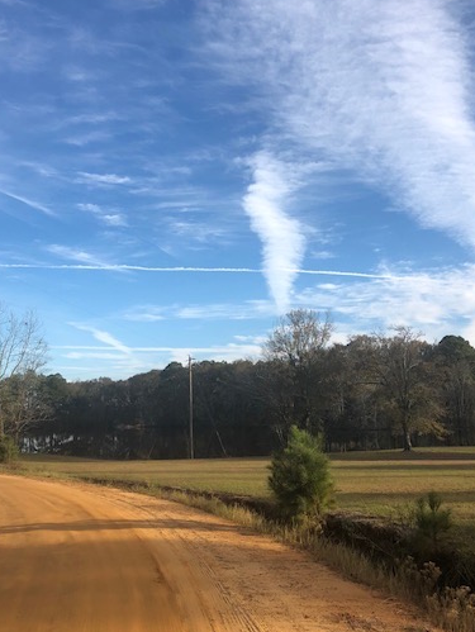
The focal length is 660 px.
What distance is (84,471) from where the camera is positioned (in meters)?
33.0

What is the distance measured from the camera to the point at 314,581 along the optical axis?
939 cm

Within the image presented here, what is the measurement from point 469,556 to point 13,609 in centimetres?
648

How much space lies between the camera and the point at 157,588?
818 cm

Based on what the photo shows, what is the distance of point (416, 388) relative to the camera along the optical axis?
59.2 m

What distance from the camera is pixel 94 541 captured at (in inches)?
450

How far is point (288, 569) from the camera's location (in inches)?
403

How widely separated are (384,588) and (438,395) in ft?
196

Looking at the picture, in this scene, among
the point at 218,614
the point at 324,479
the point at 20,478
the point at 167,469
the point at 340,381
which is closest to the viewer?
the point at 218,614

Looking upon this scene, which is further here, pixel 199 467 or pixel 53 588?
pixel 199 467

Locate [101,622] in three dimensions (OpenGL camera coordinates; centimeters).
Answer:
(-135, -305, -667)

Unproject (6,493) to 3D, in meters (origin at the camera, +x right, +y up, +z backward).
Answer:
(-7.04, -5.41, -20.24)

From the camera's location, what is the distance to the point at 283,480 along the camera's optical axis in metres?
14.5

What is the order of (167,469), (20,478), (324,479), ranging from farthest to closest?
1. (167,469)
2. (20,478)
3. (324,479)

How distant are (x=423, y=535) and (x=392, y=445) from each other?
63522mm

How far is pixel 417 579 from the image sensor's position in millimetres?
9643

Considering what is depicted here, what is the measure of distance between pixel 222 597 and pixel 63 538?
4705 millimetres

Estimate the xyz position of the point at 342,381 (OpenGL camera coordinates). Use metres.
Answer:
(10.26, -6.44, -64.70)

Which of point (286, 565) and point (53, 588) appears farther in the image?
point (286, 565)

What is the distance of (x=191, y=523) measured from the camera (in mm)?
14387

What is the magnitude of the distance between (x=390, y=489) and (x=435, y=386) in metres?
47.0

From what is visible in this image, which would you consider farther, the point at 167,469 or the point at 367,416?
the point at 367,416

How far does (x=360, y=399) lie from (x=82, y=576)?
2473 inches
